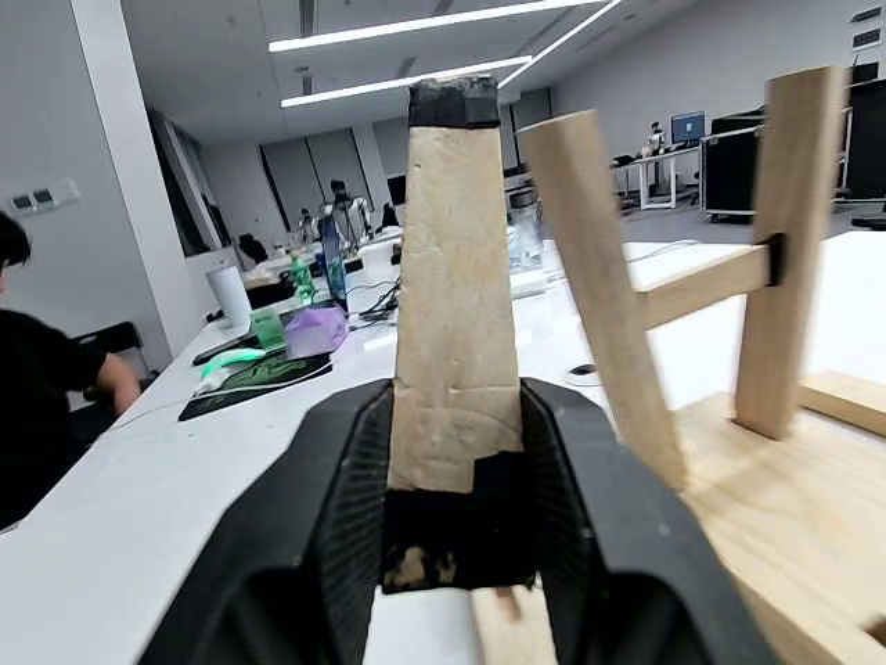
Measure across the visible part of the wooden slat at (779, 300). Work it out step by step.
Actual size ~ 21.5 cm
Edges: (763, 434), (809, 71)
Size in pixels = sqrt((809 - 763)**2 + (434 - 71)**2) = 366 px
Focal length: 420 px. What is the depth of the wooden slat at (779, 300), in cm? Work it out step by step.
Distance from the camera = focal length * actual size / size in pixels = 420 * 21.5 / 366 = 24.7 cm
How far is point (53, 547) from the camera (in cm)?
39.5
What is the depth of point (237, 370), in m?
0.810
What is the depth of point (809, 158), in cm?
23.5
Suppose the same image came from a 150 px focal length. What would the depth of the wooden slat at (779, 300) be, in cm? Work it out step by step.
Distance from the camera = focal length * actual size / size in pixels = 150 * 21.5 / 366 = 8.8 cm
